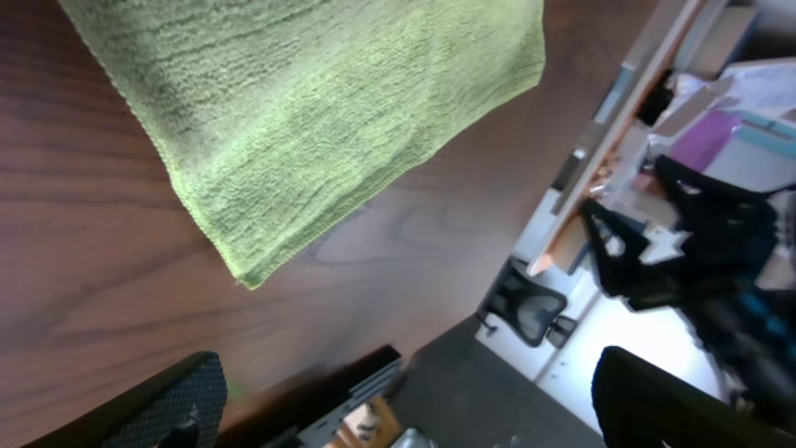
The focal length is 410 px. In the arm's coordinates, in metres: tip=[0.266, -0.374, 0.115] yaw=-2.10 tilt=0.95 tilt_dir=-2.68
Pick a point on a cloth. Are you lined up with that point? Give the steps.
Cloth: pixel (296, 97)
Going straight down, the gripper lands at: (148, 146)
Error right in the picture ≈ 0.065 m
Error up in the picture ≈ -0.013 m, ignoring height (the point only appears above the landing spot because of the viewpoint)
Picture right, in the arm's axes = (cos(yaw), sin(yaw)) = (cos(-2.10), sin(-2.10)) = (-0.505, -0.863)
Picture up, in the arm's axes = (-sin(yaw), cos(yaw)) = (0.863, -0.505)
Move = error right × picture right + error up × picture up = 0.065 × (-0.505, -0.863) + (-0.013) × (0.863, -0.505) = (-0.044, -0.050) m
Goal = tip + move = (0.266, -0.374) + (-0.044, -0.050) = (0.222, -0.424) m
Distance to move = √((-0.044)² + (-0.050)²) = 0.067 m
Lined up (within 0.02 m)? 0.067 ≥ 0.02, so no
